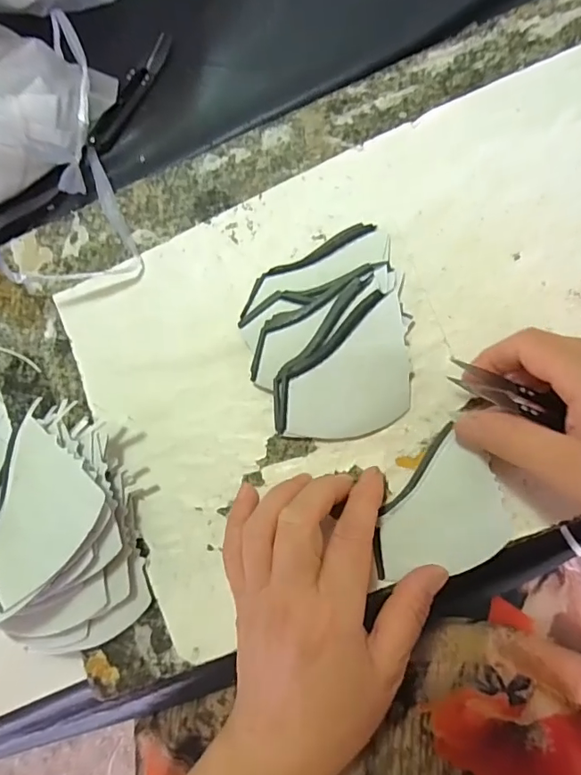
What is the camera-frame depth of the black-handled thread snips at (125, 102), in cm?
36.1
